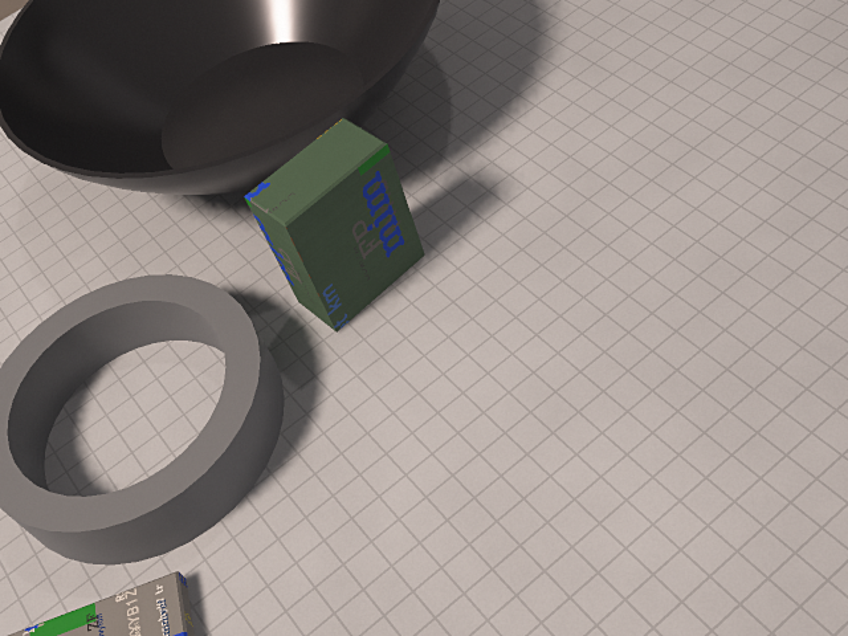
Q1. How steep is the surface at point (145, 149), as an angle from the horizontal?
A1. Approximately 44°.

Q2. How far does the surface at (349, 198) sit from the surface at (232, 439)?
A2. Approximately 3.4 in.

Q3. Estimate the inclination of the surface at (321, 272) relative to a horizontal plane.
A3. Approximately 90°.

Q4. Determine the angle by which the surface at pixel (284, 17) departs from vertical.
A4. Approximately 46°.

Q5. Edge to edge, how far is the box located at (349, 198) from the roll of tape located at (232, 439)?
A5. Approximately 0.8 in.

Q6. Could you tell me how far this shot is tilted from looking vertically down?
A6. Approximately 39°.

